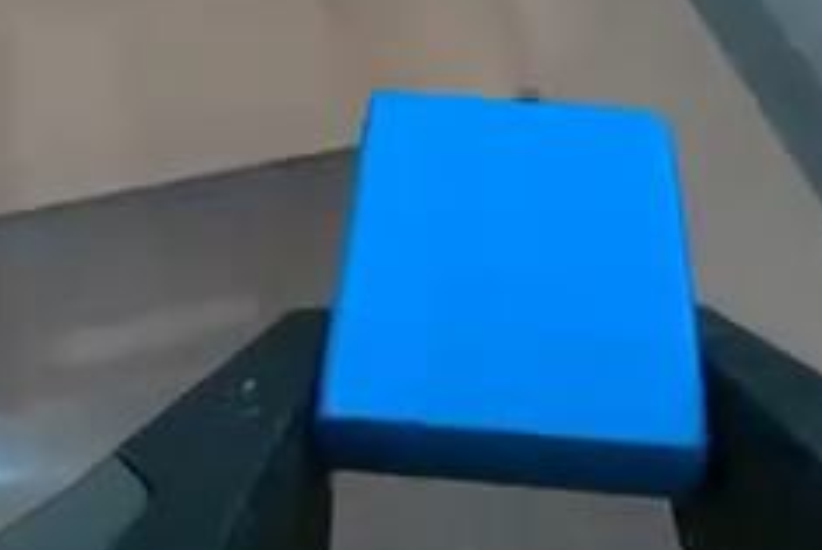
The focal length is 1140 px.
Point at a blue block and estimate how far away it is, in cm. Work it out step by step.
Location: (515, 376)
Opposite edges: (343, 275), (695, 307)
Span in pixels = √((695 - 343)² + (307 - 275)²) = 353 px
True span ≈ 3.0 cm
Depth = focal length × true span / span in pixels = 1140 × 3.0 / 353 = 9.7 cm
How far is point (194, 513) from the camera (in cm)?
6.7
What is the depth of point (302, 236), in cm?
20.8
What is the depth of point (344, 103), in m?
0.213
